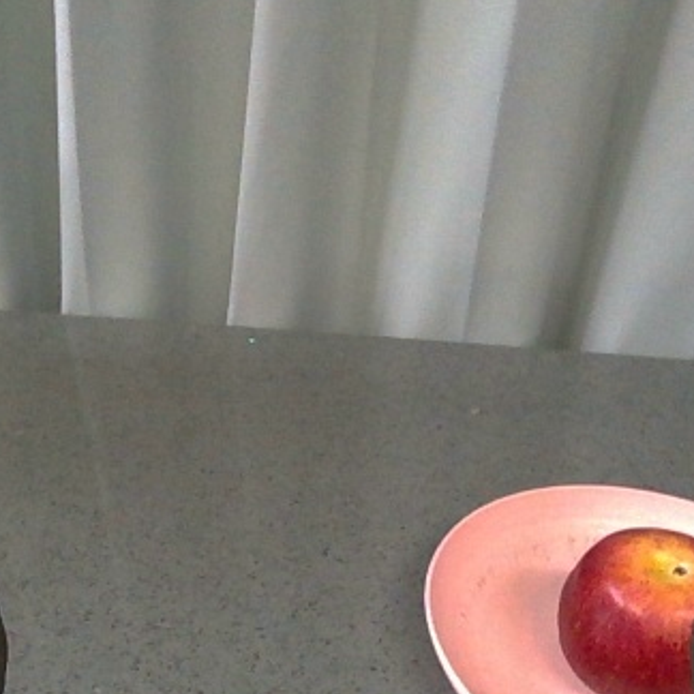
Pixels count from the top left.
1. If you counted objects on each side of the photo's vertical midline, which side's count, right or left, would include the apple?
right
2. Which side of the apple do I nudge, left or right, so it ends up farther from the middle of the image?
left
